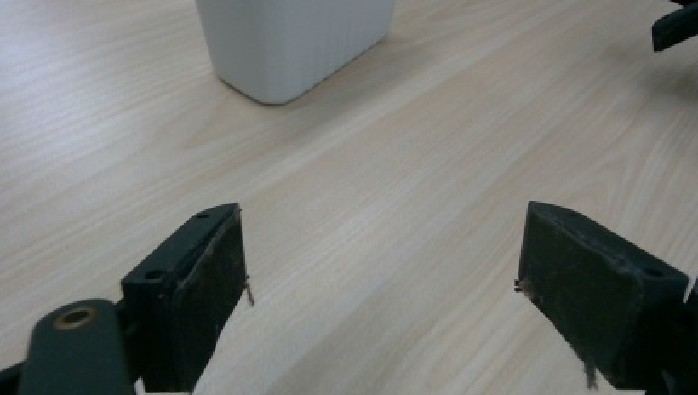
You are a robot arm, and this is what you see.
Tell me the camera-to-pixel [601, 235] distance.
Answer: about 76 mm
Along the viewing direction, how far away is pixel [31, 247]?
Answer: about 166 mm
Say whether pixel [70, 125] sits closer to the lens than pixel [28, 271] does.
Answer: no
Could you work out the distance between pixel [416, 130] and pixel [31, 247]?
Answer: about 212 mm
